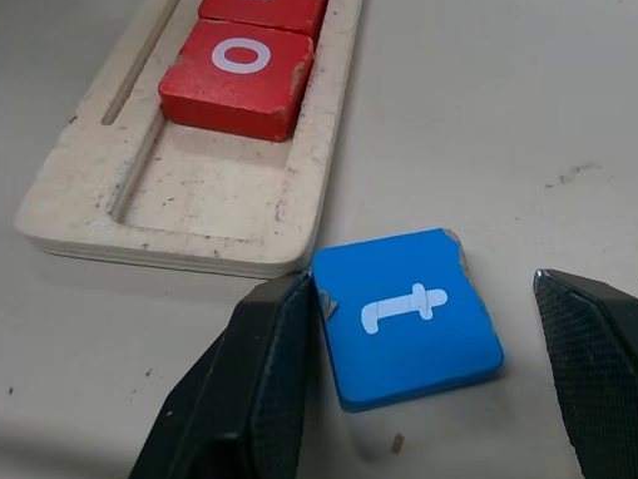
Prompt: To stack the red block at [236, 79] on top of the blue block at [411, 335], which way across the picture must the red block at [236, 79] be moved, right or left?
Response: right

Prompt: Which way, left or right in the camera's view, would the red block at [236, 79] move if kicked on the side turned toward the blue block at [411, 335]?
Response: left

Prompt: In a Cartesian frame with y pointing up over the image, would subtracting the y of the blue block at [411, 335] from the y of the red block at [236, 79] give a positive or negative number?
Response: positive

